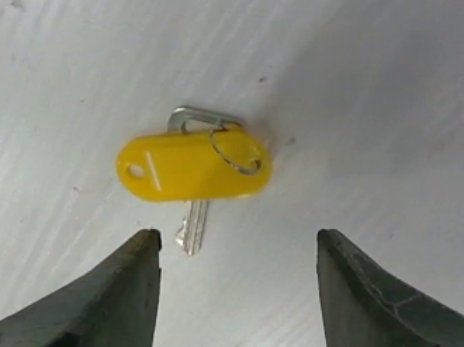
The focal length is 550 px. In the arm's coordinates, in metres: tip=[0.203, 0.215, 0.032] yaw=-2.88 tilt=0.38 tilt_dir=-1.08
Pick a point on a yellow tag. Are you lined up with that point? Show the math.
Yellow tag: at (210, 165)
Where the gripper would land: (247, 192)
Offset right in the picture ≈ -0.010 m
Offset up in the picture ≈ 0.013 m
Picture right, in the arm's axes = (cos(yaw), sin(yaw)) = (cos(-2.88), sin(-2.88)) = (-0.966, -0.259)
Picture up, in the arm's axes = (-sin(yaw), cos(yaw)) = (0.259, -0.966)
Move = offset right * picture right + offset up * picture up = -0.010 * (-0.966, -0.259) + 0.013 * (0.259, -0.966) = (0.013, -0.010) m
New position = tip + move = (0.203, 0.215) + (0.013, -0.010) = (0.216, 0.205) m
Length of the move = sqrt(0.013^2 + (-0.010)^2) = 0.016 m
Lined up (within 0.02 m)? 0.016 < 0.02, so yes
